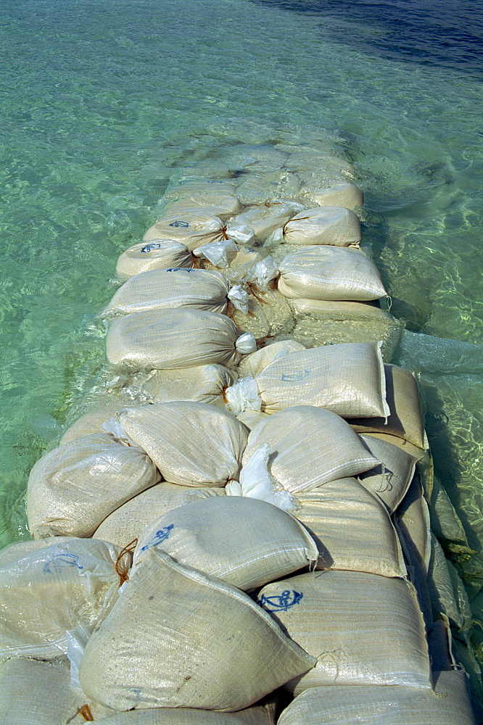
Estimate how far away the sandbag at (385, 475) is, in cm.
205.3
